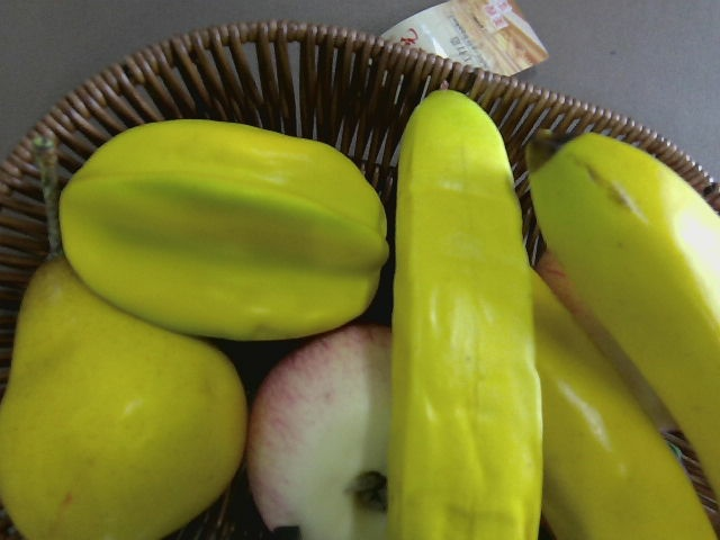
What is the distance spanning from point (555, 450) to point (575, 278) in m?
0.046

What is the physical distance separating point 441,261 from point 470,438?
4.2cm

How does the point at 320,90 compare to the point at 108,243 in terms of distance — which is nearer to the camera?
the point at 108,243

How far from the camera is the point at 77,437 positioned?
0.131 metres

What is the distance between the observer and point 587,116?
192 mm

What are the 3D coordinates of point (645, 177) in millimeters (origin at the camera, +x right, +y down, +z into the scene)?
(68, -22, 125)

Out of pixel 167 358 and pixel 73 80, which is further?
pixel 73 80

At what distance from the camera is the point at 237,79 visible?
0.598 ft

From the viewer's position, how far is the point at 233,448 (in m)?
0.153

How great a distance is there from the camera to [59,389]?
0.136m

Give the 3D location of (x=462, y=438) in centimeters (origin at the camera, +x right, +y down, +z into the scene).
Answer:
(2.2, 3.7, 11.3)

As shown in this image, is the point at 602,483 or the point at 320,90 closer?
the point at 602,483

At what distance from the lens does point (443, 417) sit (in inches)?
4.52

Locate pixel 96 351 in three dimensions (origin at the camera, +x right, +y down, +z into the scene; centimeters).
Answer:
(-7.2, 2.3, 14.1)

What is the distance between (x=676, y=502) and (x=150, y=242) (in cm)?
15.3

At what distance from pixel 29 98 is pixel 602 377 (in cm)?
22.6

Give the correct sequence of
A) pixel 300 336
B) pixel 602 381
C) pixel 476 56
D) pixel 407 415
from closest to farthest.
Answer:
pixel 407 415 → pixel 602 381 → pixel 300 336 → pixel 476 56

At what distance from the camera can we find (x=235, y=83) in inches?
7.17

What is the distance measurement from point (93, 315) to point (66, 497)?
0.048 m

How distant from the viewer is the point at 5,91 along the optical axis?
20.2cm

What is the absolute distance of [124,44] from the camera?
20.8 cm

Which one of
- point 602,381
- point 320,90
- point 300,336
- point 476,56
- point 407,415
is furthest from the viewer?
point 476,56

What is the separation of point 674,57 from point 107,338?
269 mm
